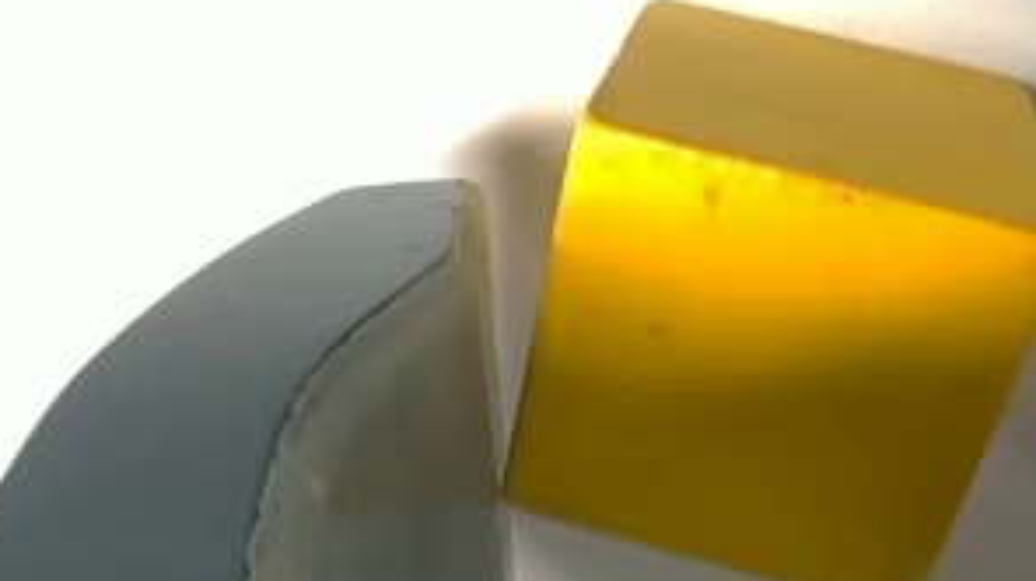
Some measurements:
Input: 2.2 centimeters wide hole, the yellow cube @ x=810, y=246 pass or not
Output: no
